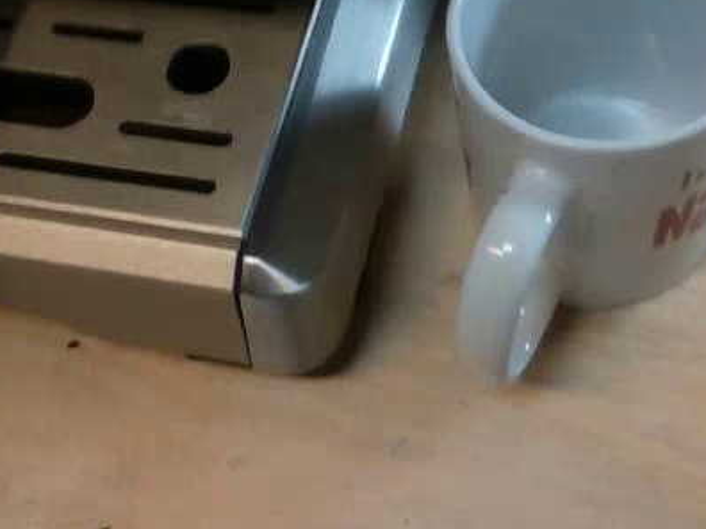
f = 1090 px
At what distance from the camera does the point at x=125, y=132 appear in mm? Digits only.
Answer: 325
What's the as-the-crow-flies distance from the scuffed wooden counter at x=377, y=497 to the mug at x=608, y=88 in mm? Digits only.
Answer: 150
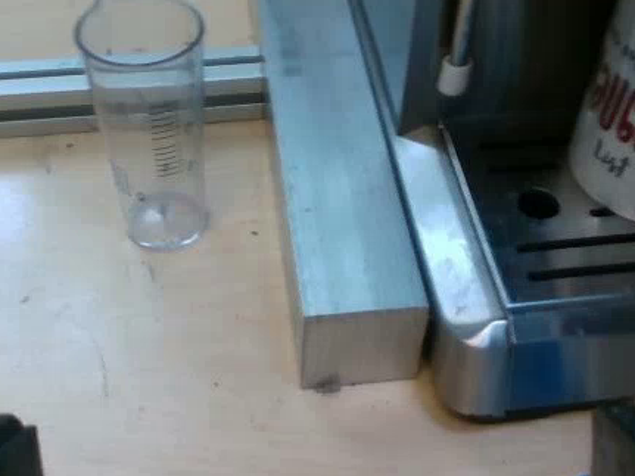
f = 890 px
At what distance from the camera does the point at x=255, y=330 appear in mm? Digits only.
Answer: 400
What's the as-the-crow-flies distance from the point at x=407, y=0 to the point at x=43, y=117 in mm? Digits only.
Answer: 213
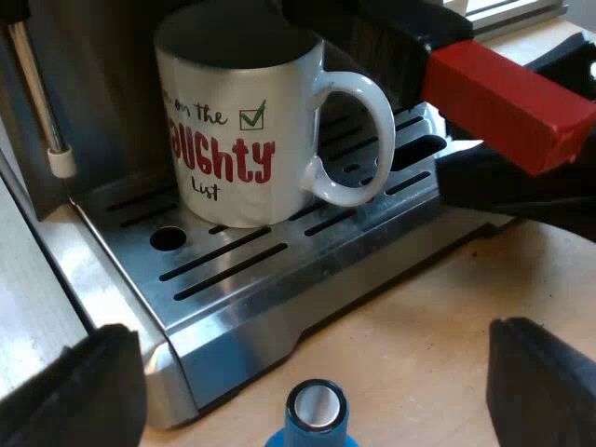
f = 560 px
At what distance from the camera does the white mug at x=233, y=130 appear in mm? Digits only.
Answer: 262
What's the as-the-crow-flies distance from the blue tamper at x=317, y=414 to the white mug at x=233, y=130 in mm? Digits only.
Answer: 132
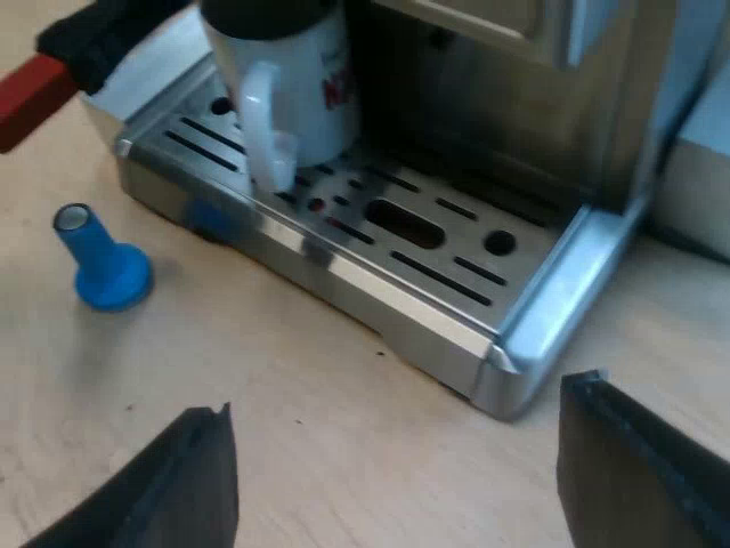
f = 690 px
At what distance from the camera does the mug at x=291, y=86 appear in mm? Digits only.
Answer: 392
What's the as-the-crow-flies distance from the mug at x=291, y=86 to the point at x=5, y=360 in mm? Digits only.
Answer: 254
